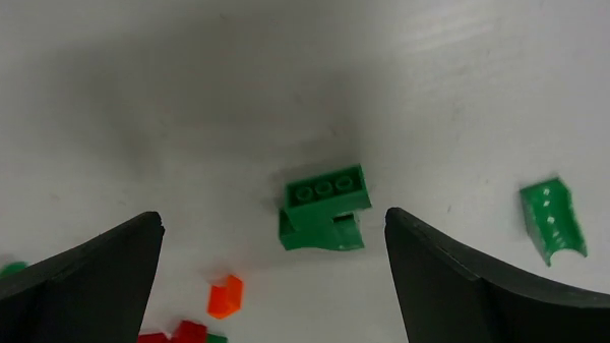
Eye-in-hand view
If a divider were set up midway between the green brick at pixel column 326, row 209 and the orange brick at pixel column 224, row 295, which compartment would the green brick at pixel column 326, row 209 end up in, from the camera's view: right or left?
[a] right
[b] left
a
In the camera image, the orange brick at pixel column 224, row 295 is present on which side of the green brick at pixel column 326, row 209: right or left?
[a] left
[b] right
a
